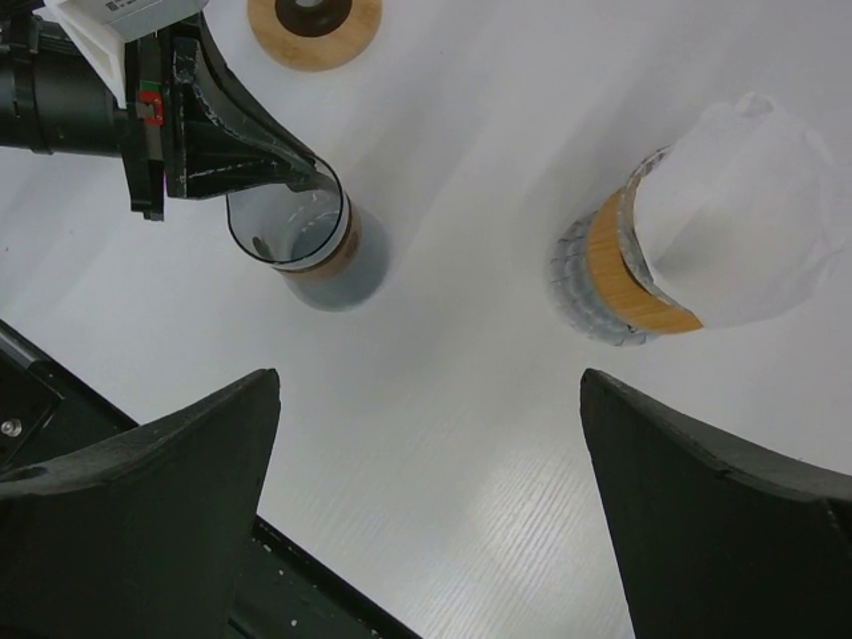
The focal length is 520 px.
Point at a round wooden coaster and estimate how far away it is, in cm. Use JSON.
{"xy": [309, 33], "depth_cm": 45.1}
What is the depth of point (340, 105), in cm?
45.4
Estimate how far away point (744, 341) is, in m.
0.408
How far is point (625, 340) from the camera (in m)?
0.407
